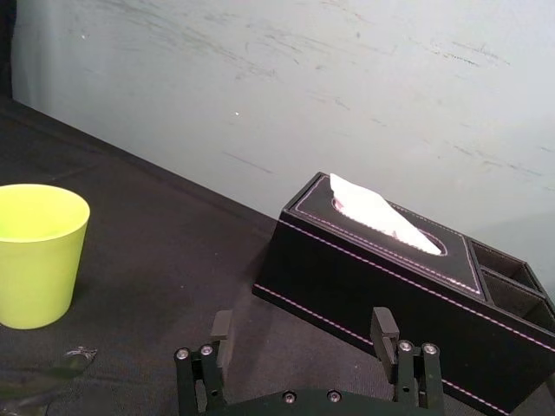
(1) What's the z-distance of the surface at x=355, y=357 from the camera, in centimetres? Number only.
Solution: 29.6
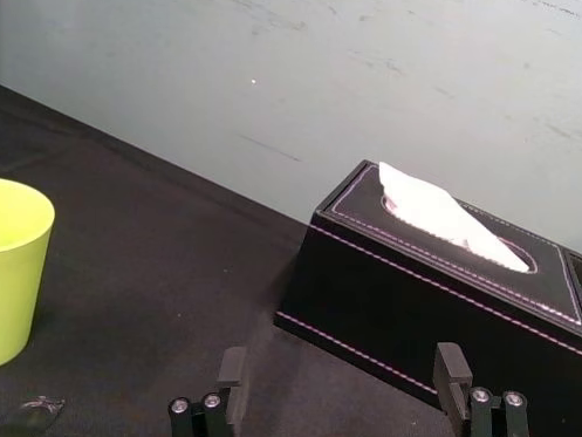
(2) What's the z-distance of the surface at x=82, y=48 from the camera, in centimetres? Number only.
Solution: 79.2
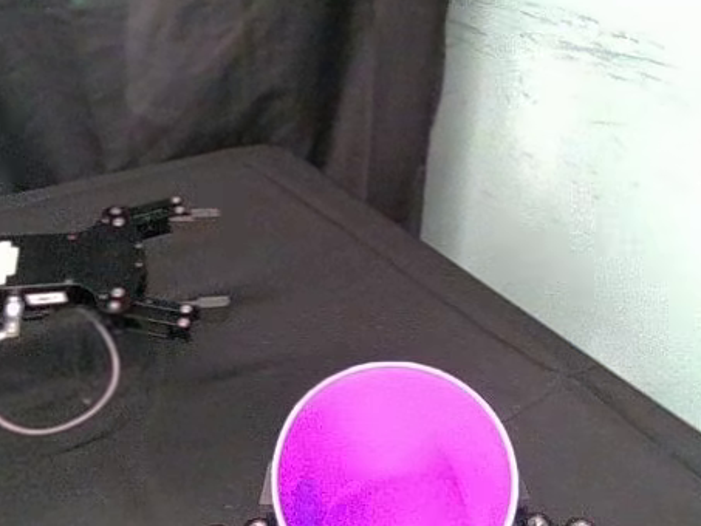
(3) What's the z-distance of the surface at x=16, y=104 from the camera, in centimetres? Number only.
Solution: 72.7
